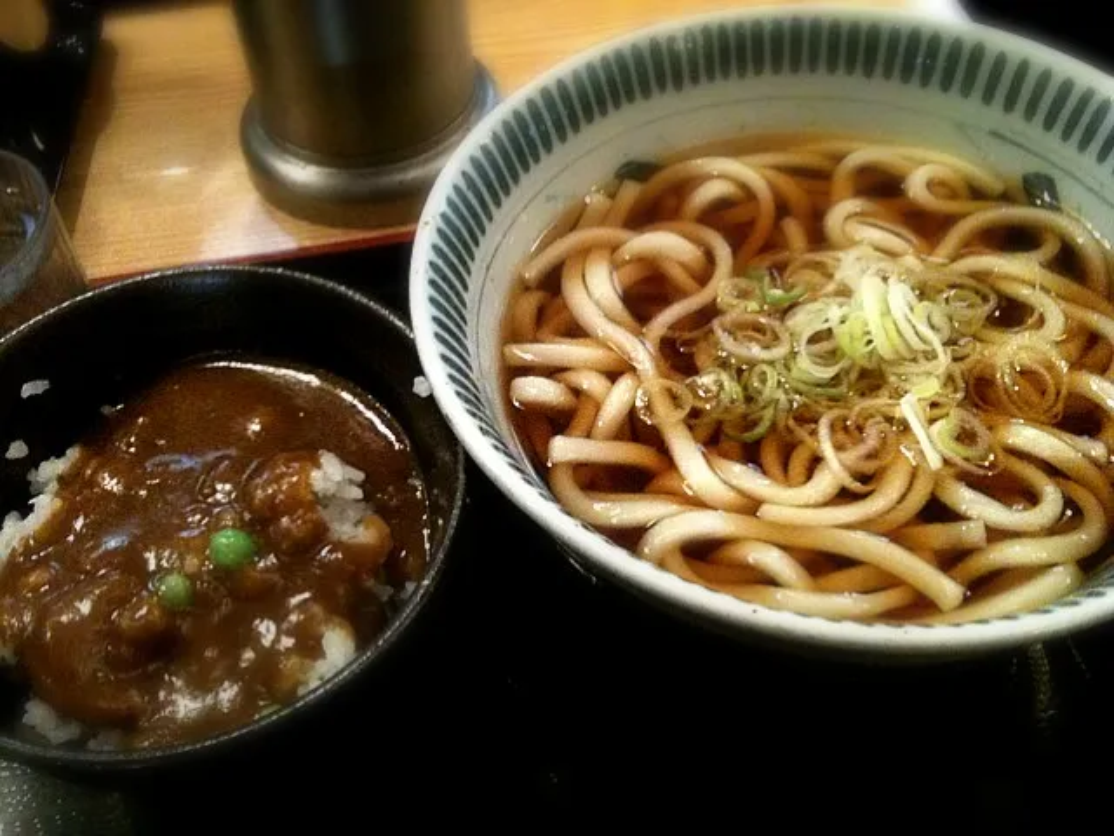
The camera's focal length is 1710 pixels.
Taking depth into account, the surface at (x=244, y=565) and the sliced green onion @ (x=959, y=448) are 18 cm apart.
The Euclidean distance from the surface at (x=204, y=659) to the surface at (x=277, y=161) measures 19 cm.
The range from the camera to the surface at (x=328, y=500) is 42 cm.
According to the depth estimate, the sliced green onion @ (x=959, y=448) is 44 cm from the camera.
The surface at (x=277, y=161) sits 53 cm from the camera.
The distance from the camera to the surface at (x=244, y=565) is 40 cm.
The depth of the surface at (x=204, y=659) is 40 cm.
